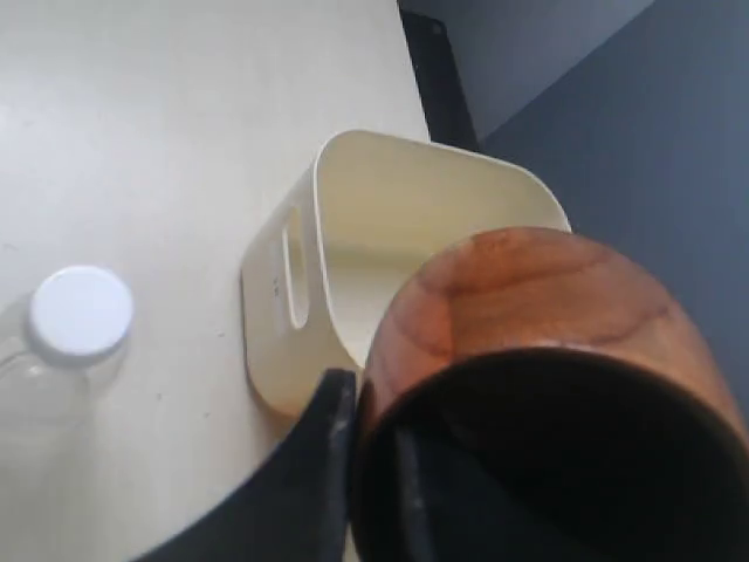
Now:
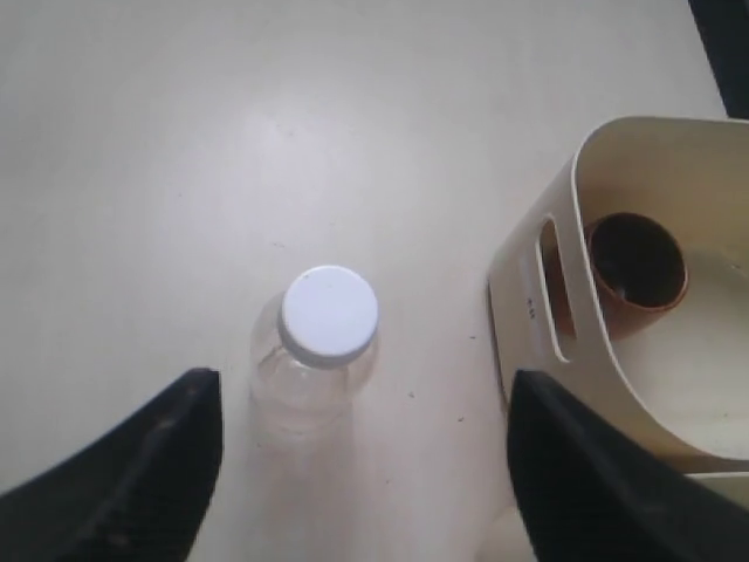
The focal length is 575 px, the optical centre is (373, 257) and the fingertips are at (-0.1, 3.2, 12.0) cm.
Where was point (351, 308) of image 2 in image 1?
[106, 307]
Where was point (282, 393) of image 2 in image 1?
[13, 406]
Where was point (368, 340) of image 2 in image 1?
[123, 336]
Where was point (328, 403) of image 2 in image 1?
[68, 411]
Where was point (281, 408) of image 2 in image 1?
[11, 422]
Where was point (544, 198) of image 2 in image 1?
[291, 192]
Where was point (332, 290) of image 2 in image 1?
[86, 290]
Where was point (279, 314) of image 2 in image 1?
[24, 317]
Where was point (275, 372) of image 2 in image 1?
[3, 385]
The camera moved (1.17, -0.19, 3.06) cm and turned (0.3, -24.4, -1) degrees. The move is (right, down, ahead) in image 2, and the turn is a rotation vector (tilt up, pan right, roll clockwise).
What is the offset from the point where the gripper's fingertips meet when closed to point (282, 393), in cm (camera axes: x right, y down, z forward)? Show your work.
Match in image 1: (13, 406)
Lens distortion: too large to triangulate
Estimated depth ≈ 29.2 cm
Right of the camera = (x - centre x) × depth / focal length = (282 - 373) × 29.2 / 575 = -4.6 cm
Down from the camera = (y - centre y) × depth / focal length = (393 - 257) × 29.2 / 575 = 6.9 cm
From the fingertips = (right, down, depth) - fingertips = (-4.6, 6.9, 29.2) - (-0.1, 3.2, 12.0) = (-4.5, 3.7, 17.2) cm
Between the fingers? no
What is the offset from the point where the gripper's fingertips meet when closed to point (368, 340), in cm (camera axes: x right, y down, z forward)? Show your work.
Match in image 1: (123, 336)
Lens distortion: too large to triangulate
Estimated depth ≈ 22.6 cm
Right of the camera = (x - centre x) × depth / focal length = (368 - 373) × 22.6 / 575 = -0.2 cm
Down from the camera = (y - centre y) × depth / focal length = (340 - 257) × 22.6 / 575 = 3.3 cm
From the fingertips = (right, down, depth) - fingertips = (-0.2, 3.3, 22.6) - (-0.1, 3.2, 12.0) = (-0.1, 0.1, 10.6) cm
Between the fingers? no
